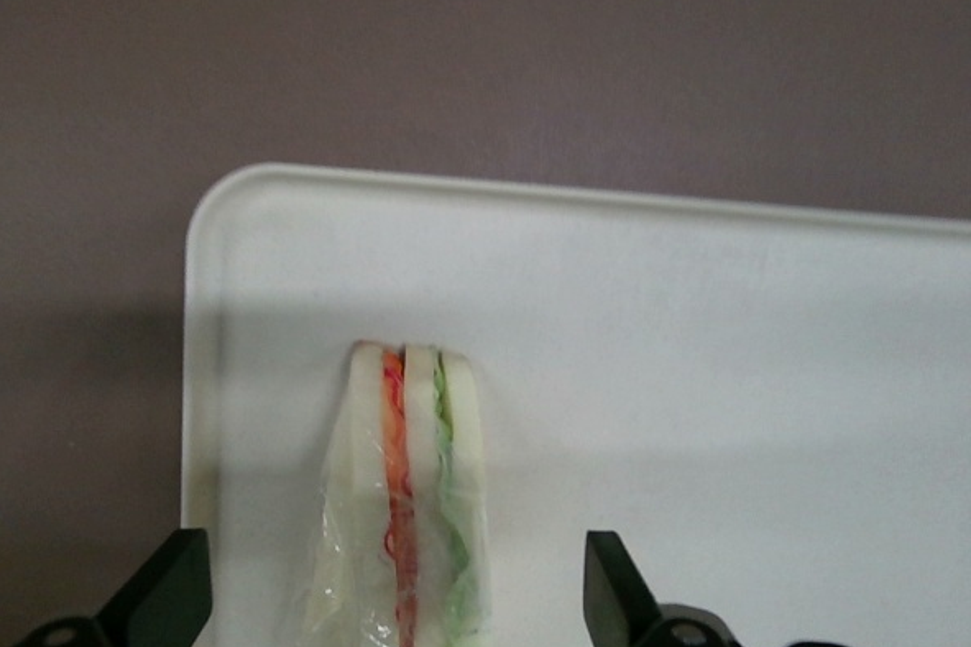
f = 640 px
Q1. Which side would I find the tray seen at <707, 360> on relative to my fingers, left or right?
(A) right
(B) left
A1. A

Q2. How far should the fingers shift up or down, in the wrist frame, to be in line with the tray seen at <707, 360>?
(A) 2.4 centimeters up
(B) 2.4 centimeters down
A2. A

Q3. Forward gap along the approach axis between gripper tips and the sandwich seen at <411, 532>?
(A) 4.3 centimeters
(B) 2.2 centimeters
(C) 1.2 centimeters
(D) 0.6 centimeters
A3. A

